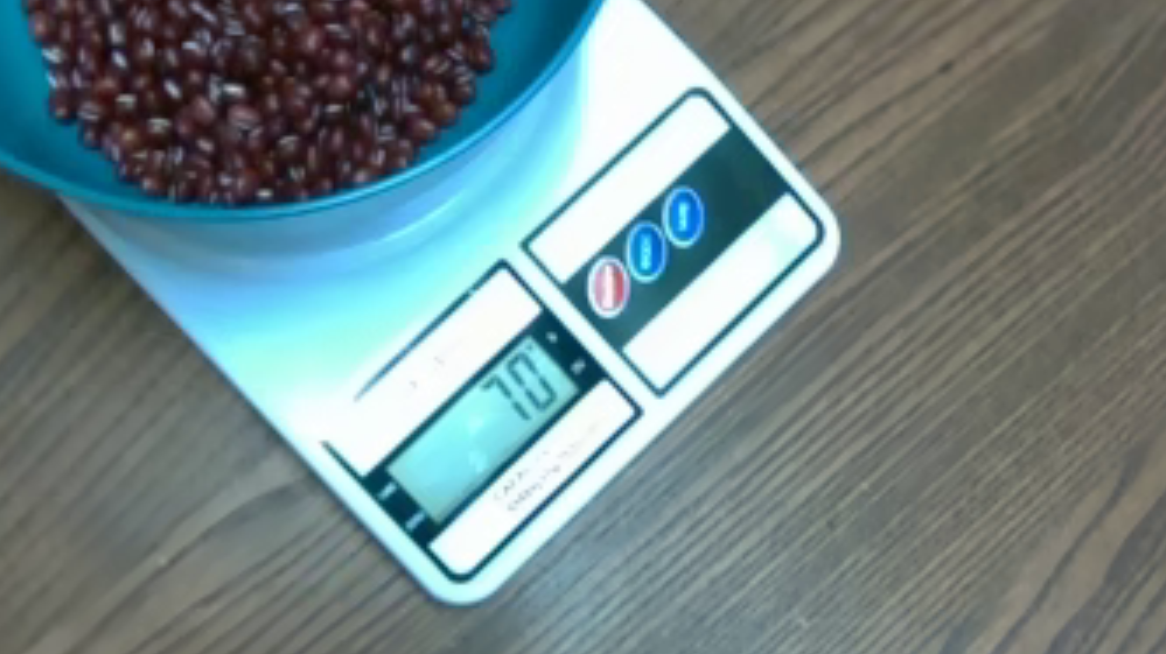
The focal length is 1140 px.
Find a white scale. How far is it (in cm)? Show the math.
Pixel: (467, 330)
Endpoints: (265, 414), (675, 32)
Apparent span = √((675 − 265)² + (414 − 32)²) = 560 px
Physical span ≈ 15.2 cm
Depth = focal length × physical span / apparent span = 1140 × 15.2 / 560 = 30.9 cm
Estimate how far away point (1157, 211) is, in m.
0.34
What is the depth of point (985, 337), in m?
0.33
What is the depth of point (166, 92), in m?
0.27
